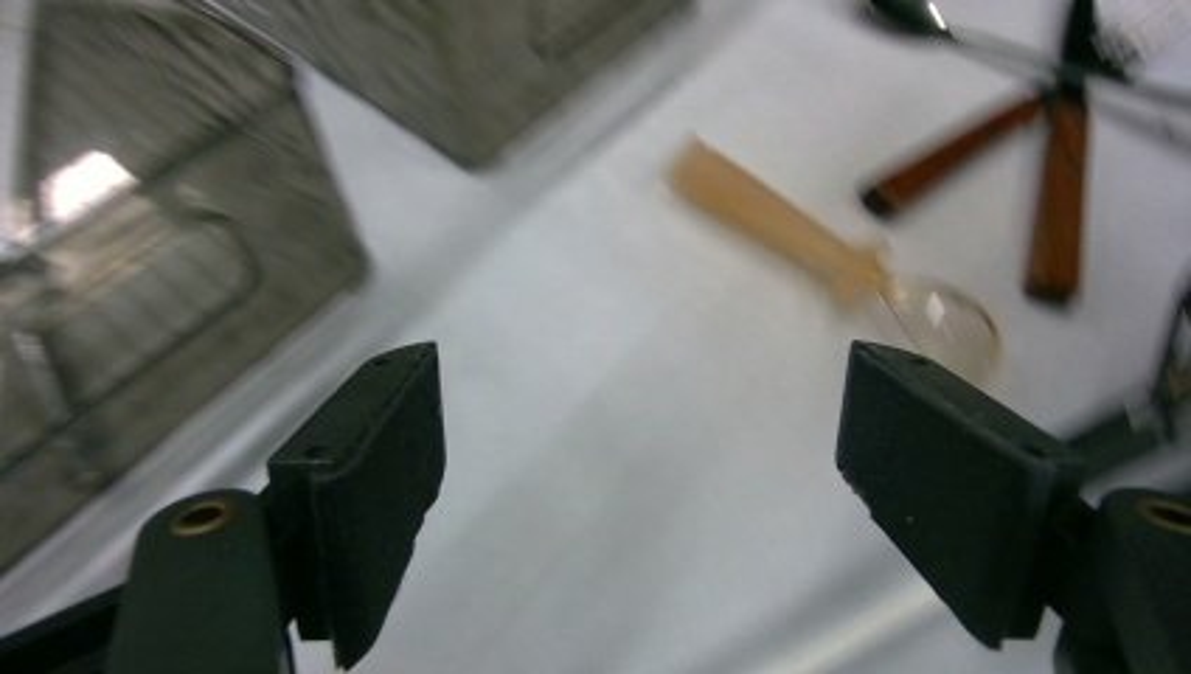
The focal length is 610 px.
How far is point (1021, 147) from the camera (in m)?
0.25
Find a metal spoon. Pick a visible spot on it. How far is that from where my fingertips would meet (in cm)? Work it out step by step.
Where the fingertips would meet: pixel (647, 377), depth ≈ 11.4 cm
Metal spoon: pixel (948, 327), depth ≈ 20.3 cm
Ahead = object depth - fingertip depth = 20.3 - 11.4 = 8.9 cm
Right of the fingertips ≈ 10.8 cm
Down from the fingertips ≈ -1.1 cm
Straight-line distance = √(ahead² + right² + down²) = √(8.9² + 10.8² + (-1.1)²) = 14.0 cm
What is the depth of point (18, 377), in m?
0.13
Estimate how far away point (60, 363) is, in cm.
13.3
